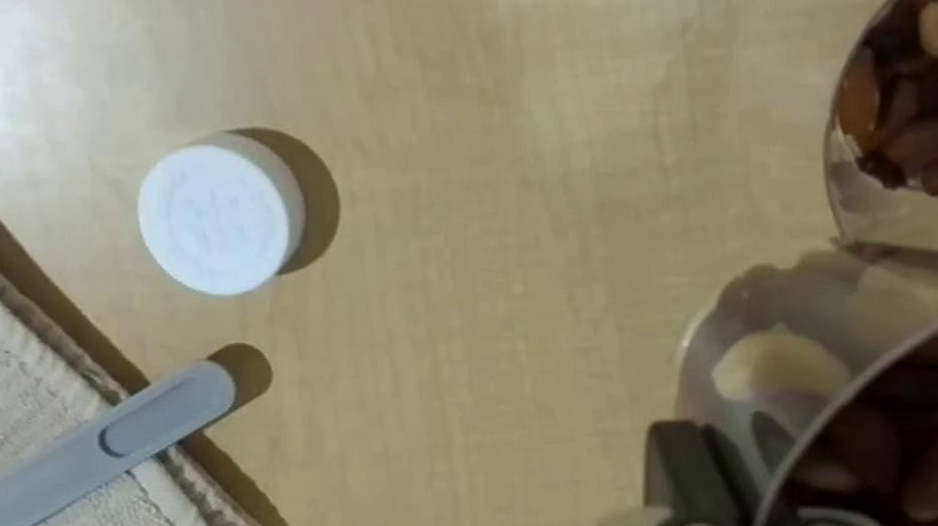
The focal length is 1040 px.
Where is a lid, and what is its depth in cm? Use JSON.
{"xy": [214, 220], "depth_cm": 29.3}
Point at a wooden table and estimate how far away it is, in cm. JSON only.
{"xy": [459, 240], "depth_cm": 31.0}
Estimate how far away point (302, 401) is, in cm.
33.6
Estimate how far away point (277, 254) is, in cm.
29.7
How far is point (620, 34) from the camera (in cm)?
28.3
